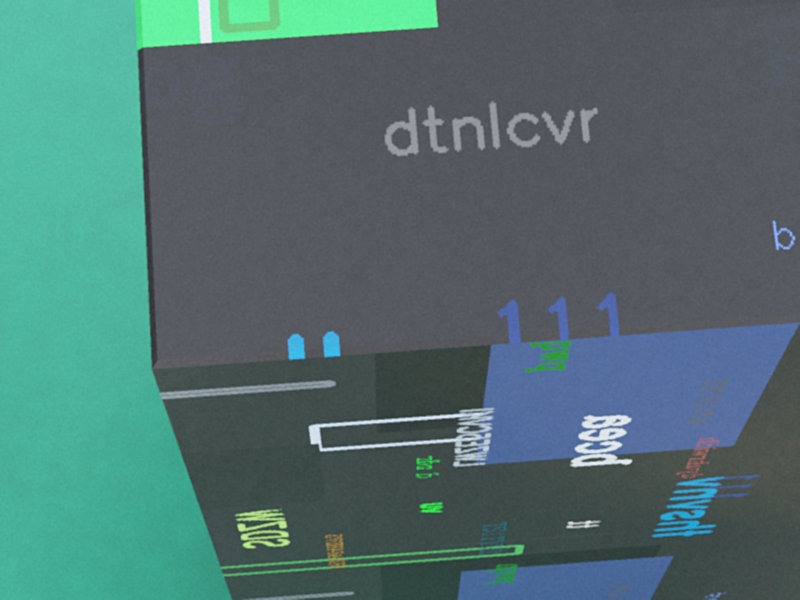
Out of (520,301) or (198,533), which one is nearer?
(520,301)

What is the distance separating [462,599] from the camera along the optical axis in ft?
1.410

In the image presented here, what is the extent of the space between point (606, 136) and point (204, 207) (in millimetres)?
49

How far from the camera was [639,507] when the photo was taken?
368 mm

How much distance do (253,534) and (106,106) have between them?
0.262 m

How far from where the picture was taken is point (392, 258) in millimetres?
281

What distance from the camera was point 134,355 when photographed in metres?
0.586

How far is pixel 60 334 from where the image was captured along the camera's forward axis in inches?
23.14

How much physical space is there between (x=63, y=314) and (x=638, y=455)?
0.920 ft

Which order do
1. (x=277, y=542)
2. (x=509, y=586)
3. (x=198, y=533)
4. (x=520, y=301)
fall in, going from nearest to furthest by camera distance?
(x=520, y=301) < (x=277, y=542) < (x=509, y=586) < (x=198, y=533)

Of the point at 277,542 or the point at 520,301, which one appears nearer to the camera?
the point at 520,301

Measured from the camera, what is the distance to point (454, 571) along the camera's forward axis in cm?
40.5

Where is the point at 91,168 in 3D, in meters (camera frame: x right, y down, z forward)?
(-0.079, -0.034, 0.602)

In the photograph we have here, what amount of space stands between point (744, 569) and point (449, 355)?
0.518ft

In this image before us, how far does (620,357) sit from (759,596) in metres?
0.174

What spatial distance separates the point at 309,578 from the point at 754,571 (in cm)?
8.3

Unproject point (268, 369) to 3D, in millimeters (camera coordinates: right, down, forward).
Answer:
(-16, 8, 281)

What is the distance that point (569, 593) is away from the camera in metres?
0.432

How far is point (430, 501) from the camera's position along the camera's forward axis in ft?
1.160

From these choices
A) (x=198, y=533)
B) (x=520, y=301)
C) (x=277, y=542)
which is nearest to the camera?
(x=520, y=301)

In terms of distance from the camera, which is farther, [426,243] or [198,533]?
[198,533]

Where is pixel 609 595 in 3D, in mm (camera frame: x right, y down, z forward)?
(39, 55, 437)

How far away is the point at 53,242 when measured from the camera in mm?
595
